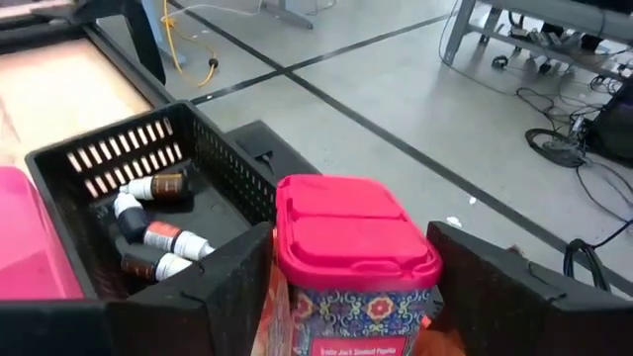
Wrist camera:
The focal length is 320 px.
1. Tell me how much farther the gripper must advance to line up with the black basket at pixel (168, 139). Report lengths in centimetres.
~16.1 centimeters
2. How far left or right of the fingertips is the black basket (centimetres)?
13.4 centimeters left
